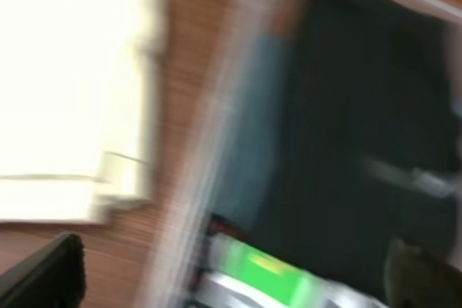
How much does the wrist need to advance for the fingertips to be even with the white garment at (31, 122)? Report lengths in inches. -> 8.4 in
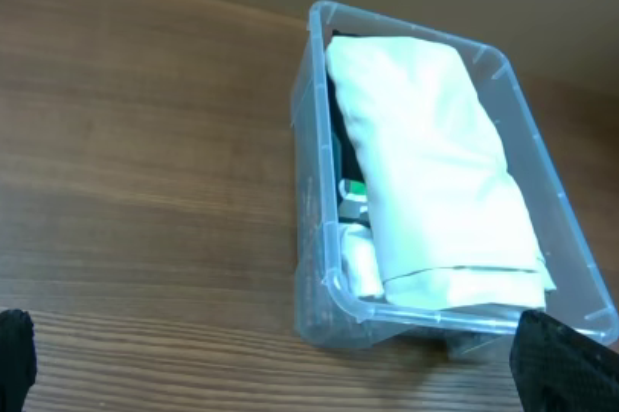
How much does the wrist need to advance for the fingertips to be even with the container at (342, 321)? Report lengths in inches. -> 9.3 in
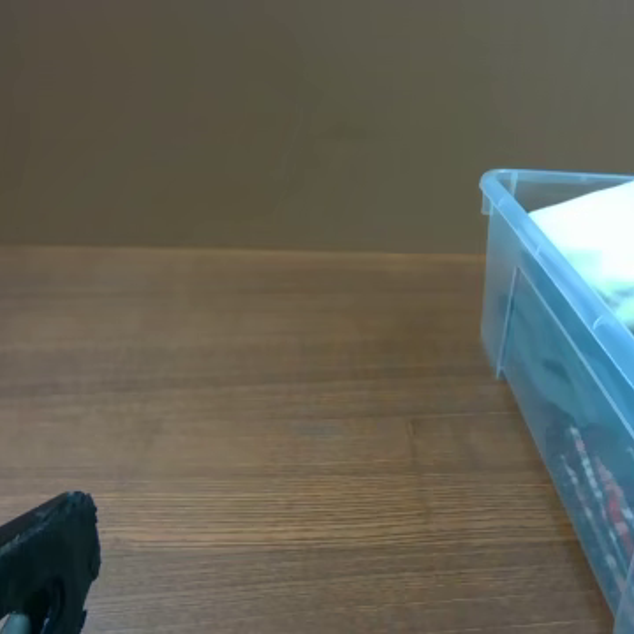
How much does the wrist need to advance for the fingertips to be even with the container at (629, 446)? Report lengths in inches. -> 4.4 in
